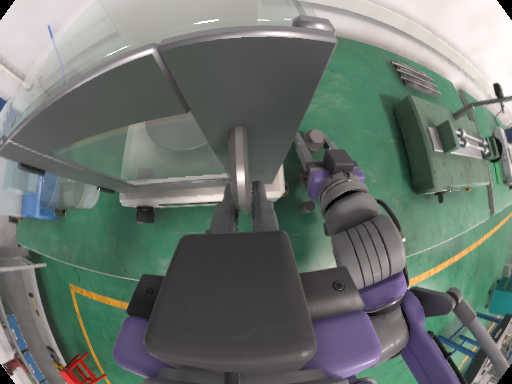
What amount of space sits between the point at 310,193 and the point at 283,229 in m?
0.114

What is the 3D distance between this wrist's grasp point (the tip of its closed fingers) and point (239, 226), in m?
0.180

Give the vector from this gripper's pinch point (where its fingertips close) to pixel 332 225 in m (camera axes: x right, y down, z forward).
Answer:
(0.095, 0.039, 0.025)

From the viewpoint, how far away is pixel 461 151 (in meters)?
0.277

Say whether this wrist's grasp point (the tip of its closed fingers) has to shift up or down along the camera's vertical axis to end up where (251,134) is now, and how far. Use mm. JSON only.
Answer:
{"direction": "up", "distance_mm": 31}

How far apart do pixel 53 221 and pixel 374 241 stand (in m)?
0.770

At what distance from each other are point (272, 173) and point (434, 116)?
49.7cm

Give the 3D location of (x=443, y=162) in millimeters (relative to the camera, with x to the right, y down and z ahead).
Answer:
(449, -71, 278)

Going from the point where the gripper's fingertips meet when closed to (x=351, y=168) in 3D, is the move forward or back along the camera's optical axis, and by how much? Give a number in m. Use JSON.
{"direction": "forward", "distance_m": 0.051}

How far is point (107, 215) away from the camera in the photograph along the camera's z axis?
1.095 ft

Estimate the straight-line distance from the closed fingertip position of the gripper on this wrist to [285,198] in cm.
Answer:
18.7

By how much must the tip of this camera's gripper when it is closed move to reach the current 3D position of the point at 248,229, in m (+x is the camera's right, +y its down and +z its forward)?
(-0.004, 0.070, 0.166)

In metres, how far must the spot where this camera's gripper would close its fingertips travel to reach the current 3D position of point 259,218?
0.061

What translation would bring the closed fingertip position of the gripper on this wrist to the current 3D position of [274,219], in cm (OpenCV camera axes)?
(2.0, 1.8, -5.9)

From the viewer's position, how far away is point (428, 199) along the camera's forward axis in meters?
0.345

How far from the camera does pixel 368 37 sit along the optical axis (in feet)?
1.387

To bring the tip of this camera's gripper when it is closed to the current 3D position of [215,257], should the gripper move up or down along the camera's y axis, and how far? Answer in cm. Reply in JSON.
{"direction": "down", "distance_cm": 1.7}

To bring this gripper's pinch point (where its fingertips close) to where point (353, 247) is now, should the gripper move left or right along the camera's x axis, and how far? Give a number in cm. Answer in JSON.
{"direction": "right", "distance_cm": 10.3}

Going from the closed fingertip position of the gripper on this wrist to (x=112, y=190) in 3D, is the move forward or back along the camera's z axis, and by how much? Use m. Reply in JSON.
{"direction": "forward", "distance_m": 0.049}

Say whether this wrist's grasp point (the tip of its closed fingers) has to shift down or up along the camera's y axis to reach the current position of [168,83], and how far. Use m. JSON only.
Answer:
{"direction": "up", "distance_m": 0.037}
